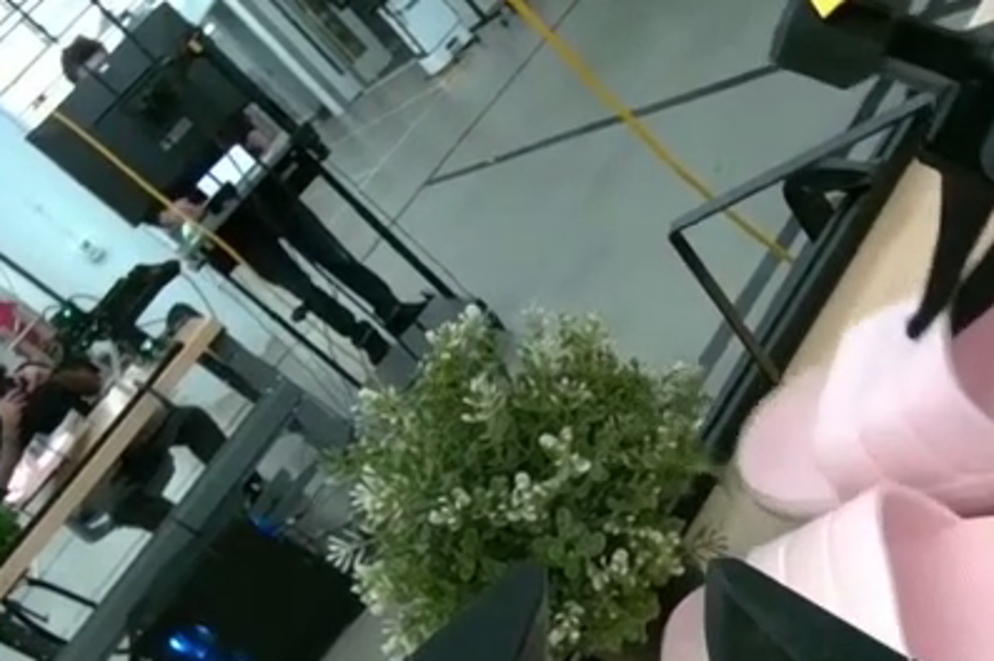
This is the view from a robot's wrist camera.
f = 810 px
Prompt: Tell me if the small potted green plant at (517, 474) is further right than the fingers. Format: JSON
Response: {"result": false}

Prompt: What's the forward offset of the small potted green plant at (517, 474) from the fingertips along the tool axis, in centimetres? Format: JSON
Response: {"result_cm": 21.3}

